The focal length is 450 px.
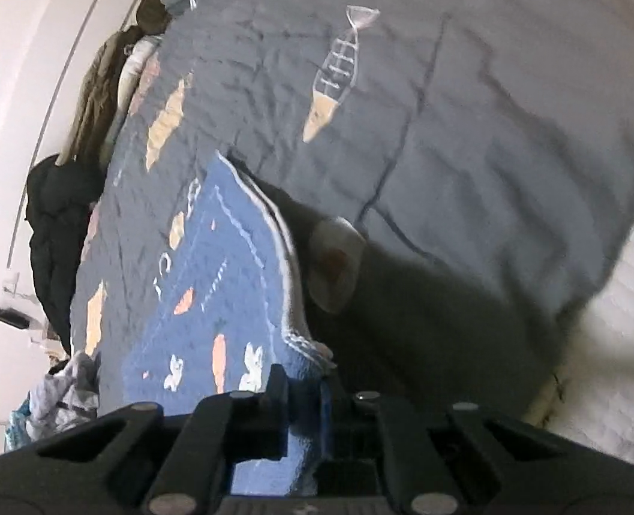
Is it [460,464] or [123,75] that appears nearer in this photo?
[460,464]

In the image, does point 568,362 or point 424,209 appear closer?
point 568,362

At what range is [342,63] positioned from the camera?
14.17 inches

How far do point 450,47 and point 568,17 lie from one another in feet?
0.277

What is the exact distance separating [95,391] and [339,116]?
78.9cm

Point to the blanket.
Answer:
[213,299]

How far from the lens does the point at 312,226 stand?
1.127ft

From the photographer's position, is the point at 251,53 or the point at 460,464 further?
the point at 251,53

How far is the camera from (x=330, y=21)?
395 millimetres

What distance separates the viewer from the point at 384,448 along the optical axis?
0.073 m

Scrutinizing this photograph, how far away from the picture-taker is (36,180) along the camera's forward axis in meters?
1.436

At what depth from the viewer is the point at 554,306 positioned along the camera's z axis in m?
0.187

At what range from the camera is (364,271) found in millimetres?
284

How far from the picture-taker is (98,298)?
40.53 inches

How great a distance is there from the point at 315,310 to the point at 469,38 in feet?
0.689

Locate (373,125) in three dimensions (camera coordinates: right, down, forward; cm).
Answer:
(4.1, -9.5, 31.0)

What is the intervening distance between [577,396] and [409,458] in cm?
16.1

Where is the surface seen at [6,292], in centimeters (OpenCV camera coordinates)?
(-153.7, 16.6, 182.0)
